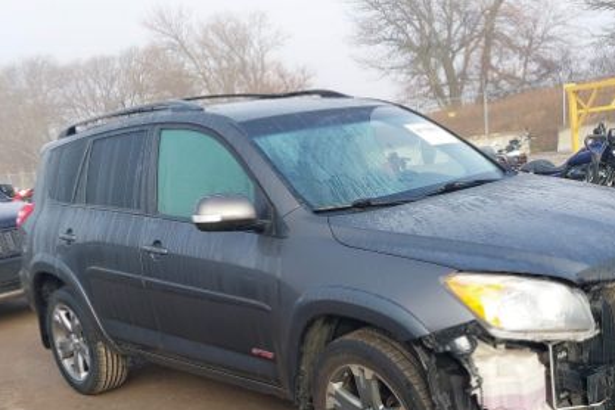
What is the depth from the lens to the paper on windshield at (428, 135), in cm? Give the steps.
Edge pixels: (406, 123), (452, 144)
Physical span across the line of sight ≈ 30.8 cm
Span in pixels = √((452 − 406)² + (144 − 123)²) = 51 px
Focal length ≈ 770 px
Distance from the camera = focal length × physical span ÷ span in pixels = 770 × 30.8 ÷ 51 = 465.0 cm
